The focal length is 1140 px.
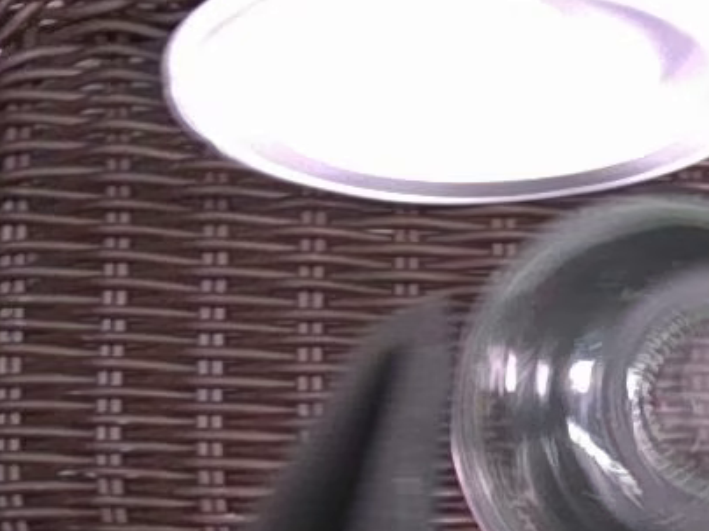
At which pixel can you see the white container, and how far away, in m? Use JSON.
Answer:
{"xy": [485, 70], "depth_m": 0.201}

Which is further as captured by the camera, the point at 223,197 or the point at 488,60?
the point at 223,197

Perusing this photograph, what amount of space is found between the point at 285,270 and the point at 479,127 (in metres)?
0.065

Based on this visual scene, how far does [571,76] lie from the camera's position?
0.666 feet

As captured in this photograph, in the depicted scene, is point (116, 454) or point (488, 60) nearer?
point (488, 60)

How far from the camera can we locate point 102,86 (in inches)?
10.86

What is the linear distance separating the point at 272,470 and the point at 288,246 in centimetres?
5.0

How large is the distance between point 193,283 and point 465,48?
0.317ft

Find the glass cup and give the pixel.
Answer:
(678, 421)

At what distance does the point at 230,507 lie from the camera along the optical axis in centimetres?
25.2

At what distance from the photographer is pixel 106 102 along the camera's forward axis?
0.274 m

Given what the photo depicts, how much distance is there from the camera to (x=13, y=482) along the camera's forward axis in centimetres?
25.6

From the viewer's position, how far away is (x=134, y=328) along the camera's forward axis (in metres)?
0.262

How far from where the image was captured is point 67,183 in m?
0.271

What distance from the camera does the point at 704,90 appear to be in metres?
0.201

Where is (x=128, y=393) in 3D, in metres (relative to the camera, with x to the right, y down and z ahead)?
(-0.046, 0.028, 0.258)

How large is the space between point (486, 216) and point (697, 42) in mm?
82

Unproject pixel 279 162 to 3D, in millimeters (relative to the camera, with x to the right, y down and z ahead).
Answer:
(-13, -19, 225)
